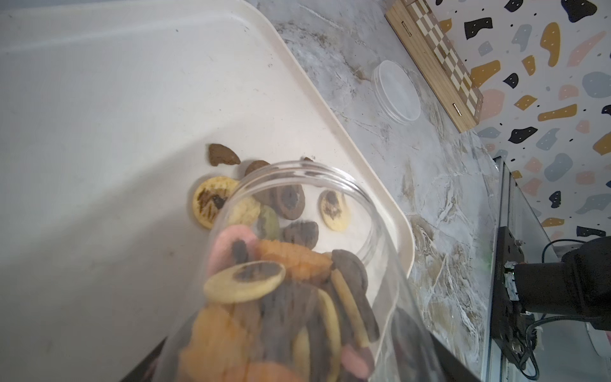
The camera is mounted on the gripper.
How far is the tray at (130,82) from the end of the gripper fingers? 6.0 inches, roughly.
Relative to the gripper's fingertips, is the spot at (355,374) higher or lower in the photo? In the photo, the spot at (355,374) appears lower than the gripper's fingertips.
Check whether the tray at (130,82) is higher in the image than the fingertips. Yes.
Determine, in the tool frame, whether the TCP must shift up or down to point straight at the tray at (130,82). Go up.
